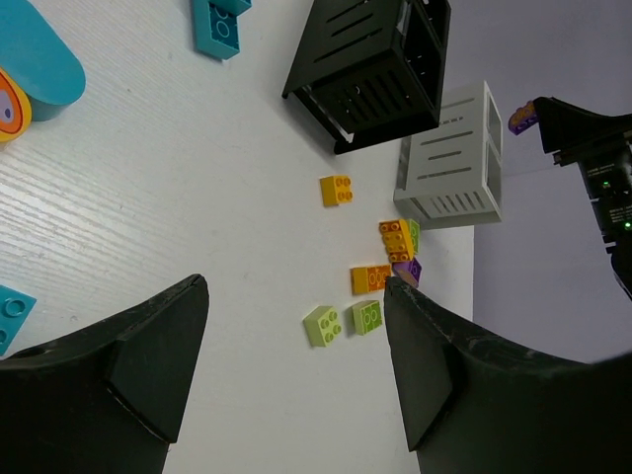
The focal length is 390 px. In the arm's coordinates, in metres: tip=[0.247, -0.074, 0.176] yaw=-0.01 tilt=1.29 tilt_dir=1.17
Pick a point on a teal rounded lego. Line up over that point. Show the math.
Teal rounded lego: pixel (36, 58)
Going straight down, the gripper lands at: (96, 298)
Gap right in the image ≈ -0.061 m
Gap up in the image ≈ 0.122 m
Image right, in the arm's axes = (cos(yaw), sin(yaw)) = (cos(-0.01), sin(-0.01)) = (1.000, -0.010)
Image up, in the arm's axes = (-sin(yaw), cos(yaw)) = (0.010, 1.000)
Move = gap right × image right + gap up × image up = -0.061 × (1.000, -0.010) + 0.122 × (0.010, 1.000) = (-0.060, 0.123) m
New position = tip + move = (0.247, -0.074) + (-0.060, 0.123) = (0.187, 0.049) m
Distance to move = √((-0.060)² + 0.123²) = 0.137 m
Already lined up (within 0.02 m)? 0.137 ≥ 0.02, so no
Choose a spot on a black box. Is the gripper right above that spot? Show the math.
Black box: pixel (367, 69)
Going straight down, the gripper lands at: (96, 298)
Gap right in the image ≈ 0.172 m
Gap up in the image ≈ 0.219 m
Image right, in the arm's axes = (cos(yaw), sin(yaw)) = (cos(-0.01), sin(-0.01)) = (1.000, -0.010)
Image up, in the arm's axes = (-sin(yaw), cos(yaw)) = (0.010, 1.000)
Move = gap right × image right + gap up × image up = 0.172 × (1.000, -0.010) + 0.219 × (0.010, 1.000) = (0.174, 0.217) m
New position = tip + move = (0.247, -0.074) + (0.174, 0.217) = (0.421, 0.143) m
Distance to move = √(0.174² + 0.217²) = 0.278 m
Lined up (within 0.02 m)? 0.278 ≥ 0.02, so no
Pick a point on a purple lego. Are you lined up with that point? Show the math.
Purple lego: pixel (409, 271)
Going straight down, the gripper lands at: (96, 298)
Gap right in the image ≈ 0.420 m
Gap up in the image ≈ 0.062 m
Image right, in the arm's axes = (cos(yaw), sin(yaw)) = (cos(-0.01), sin(-0.01)) = (1.000, -0.010)
Image up, in the arm's axes = (-sin(yaw), cos(yaw)) = (0.010, 1.000)
Move = gap right × image right + gap up × image up = 0.420 × (1.000, -0.010) + 0.062 × (0.010, 1.000) = (0.421, 0.058) m
New position = tip + move = (0.247, -0.074) + (0.421, 0.058) = (0.668, -0.016) m
Distance to move = √(0.421² + 0.058²) = 0.425 m
Lined up (within 0.02 m)? 0.425 ≥ 0.02, so no
